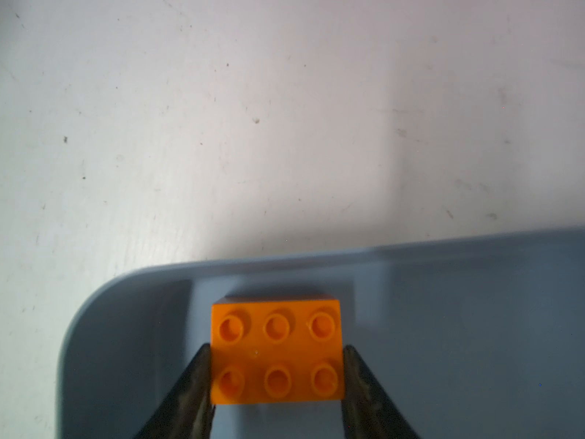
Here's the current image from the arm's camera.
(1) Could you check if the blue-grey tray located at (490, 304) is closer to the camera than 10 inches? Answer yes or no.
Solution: Yes.
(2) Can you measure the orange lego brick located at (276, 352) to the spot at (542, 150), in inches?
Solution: 6.0 inches.
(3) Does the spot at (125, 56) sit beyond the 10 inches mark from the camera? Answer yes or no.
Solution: No.
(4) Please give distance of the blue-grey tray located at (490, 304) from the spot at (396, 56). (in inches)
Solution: 4.7 inches.
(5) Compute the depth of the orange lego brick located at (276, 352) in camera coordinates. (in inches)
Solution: 3.4 inches.
